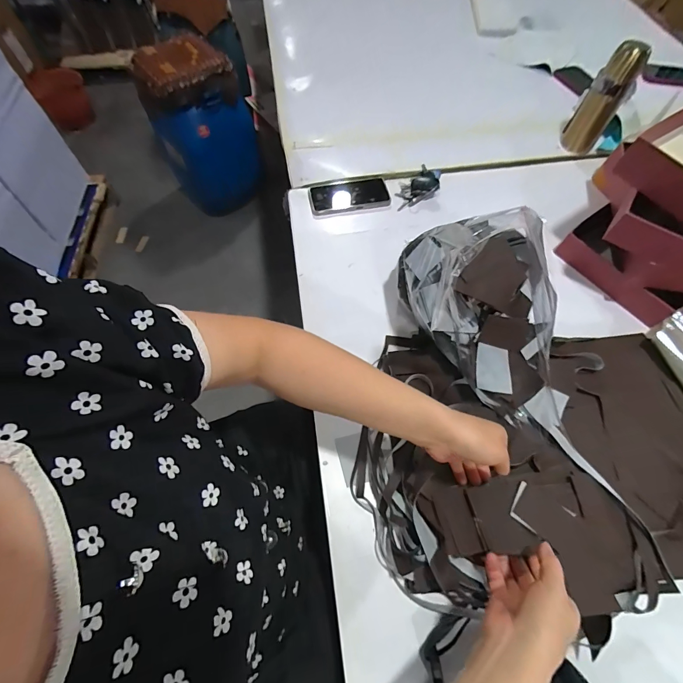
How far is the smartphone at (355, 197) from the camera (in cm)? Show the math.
Edges: (310, 202), (388, 191)
Physical size parallel to the image plane ≈ 16.7 cm
Apparent size = sqrt((388 - 310)^2 + (202 - 191)^2) = 79 px
Focal length ≈ 350 px
Distance = focal length * physical size / apparent size = 350 * 16.7 / 79 = 74.0 cm
